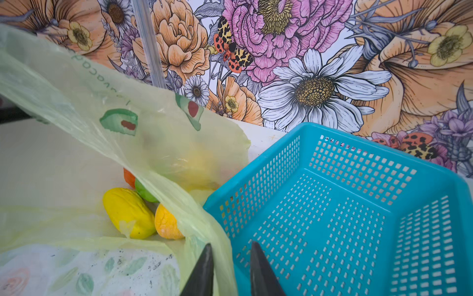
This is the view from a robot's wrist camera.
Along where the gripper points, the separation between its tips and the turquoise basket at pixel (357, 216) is 17.6 centimeters.
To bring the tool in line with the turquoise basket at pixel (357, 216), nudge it right.
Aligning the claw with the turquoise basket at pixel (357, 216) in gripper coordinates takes 24.9 centimeters right and 15.5 centimeters down.
